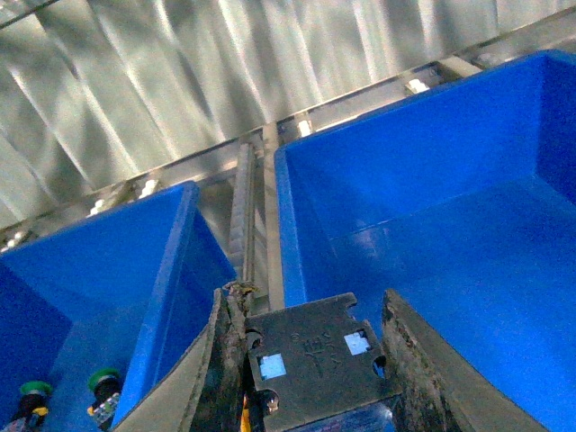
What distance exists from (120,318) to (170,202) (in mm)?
221

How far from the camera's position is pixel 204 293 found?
16.17 inches

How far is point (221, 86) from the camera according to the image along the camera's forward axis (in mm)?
898

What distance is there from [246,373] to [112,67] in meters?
0.935

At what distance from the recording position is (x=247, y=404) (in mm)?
83

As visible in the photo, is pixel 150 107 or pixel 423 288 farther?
pixel 150 107

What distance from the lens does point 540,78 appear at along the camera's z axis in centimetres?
44.4

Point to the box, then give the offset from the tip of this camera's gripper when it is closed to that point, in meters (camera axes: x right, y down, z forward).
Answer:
[432,224], offset (0.197, -0.016, 0.405)

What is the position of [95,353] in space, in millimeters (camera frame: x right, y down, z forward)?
(-283, 196, 523)

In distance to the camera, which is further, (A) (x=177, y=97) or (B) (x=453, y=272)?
(A) (x=177, y=97)

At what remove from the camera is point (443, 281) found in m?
0.433

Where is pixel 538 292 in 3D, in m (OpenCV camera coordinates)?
(0.271, 0.079, 0.383)

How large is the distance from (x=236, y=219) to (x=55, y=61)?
0.561 metres

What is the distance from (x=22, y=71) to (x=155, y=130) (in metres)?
0.299

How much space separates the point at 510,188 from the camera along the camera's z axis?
50.5 centimetres

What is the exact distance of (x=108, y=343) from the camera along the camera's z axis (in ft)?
1.745

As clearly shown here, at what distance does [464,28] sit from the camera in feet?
2.903

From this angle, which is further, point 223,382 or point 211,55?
point 211,55
